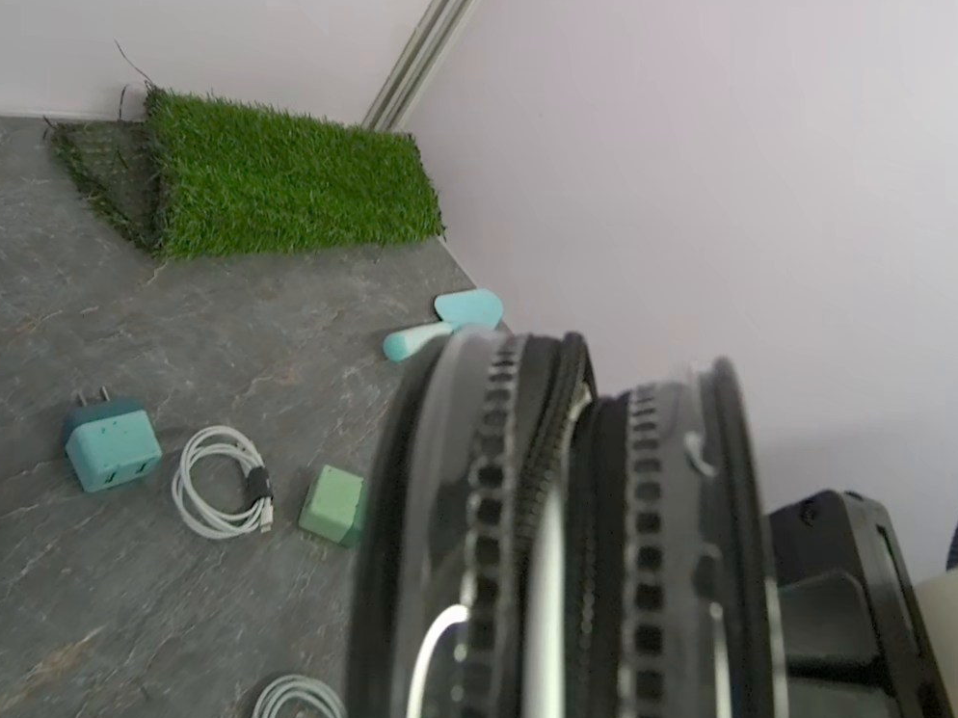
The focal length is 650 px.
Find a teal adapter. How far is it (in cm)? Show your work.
Location: (111, 441)
Edge pixels: (97, 403), (124, 483)
Size in pixels = √((124 − 97)² + (483 − 403)²) = 84 px
Real size ≈ 5.0 cm
Depth = focal length × real size / size in pixels = 650 × 5.0 / 84 = 38.7 cm
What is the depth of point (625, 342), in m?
0.80
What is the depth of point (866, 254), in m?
0.67
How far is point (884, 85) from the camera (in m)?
0.65
